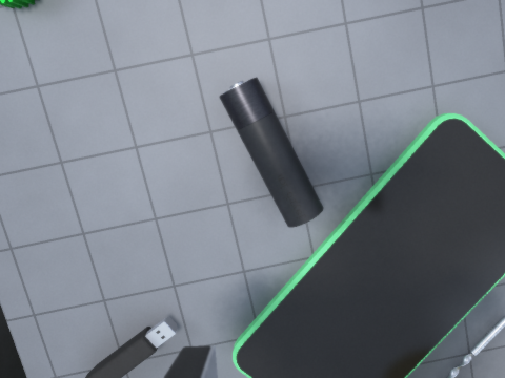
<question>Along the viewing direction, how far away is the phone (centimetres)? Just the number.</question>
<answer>21.8</answer>
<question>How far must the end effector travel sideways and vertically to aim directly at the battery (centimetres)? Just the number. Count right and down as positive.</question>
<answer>[-2.8, -4.7]</answer>
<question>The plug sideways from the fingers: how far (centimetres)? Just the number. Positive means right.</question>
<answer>-9.3</answer>
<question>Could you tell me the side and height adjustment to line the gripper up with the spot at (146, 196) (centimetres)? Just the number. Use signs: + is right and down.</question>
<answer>[-8.7, -2.4]</answer>
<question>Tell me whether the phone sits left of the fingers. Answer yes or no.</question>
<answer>no</answer>
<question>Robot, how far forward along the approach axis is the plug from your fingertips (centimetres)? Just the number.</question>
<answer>8.1</answer>
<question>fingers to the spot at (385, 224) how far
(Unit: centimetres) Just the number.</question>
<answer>9.6</answer>
